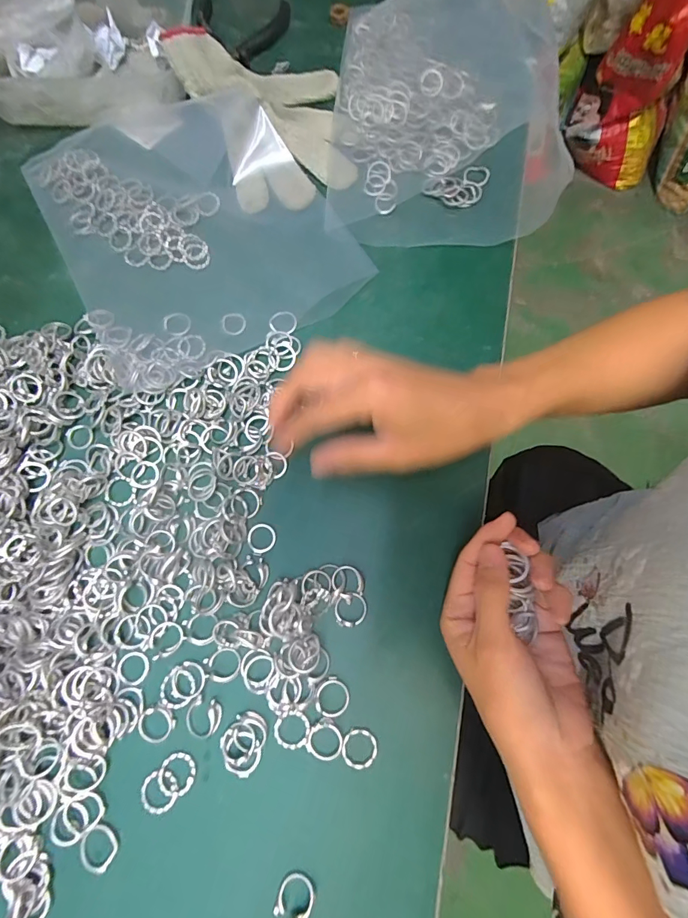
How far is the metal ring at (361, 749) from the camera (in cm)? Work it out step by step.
Opposite edges: (359, 728), (359, 770)
Real span: about 2.6 cm
Span in pixels = 770 - 728 = 42 px
Focal length: about 420 px
Distance = focal length * real span / span in pixels = 420 * 2.6 / 42 = 26.0 cm
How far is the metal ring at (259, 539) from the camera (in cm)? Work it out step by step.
Opposite edges: (261, 523), (261, 555)
Real span: about 2.3 cm
Span in pixels = 555 - 523 = 32 px
Distance = focal length * real span / span in pixels = 420 * 2.3 / 32 = 30.2 cm
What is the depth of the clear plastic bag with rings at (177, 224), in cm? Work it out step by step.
Opposite edges: (82, 303), (323, 195)
Real span: about 22.7 cm
Span in pixels = sqrt((323 - 82)^2 + (303 - 195)^2) = 264 px
Distance = focal length * real span / span in pixels = 420 * 22.7 / 264 = 36.1 cm
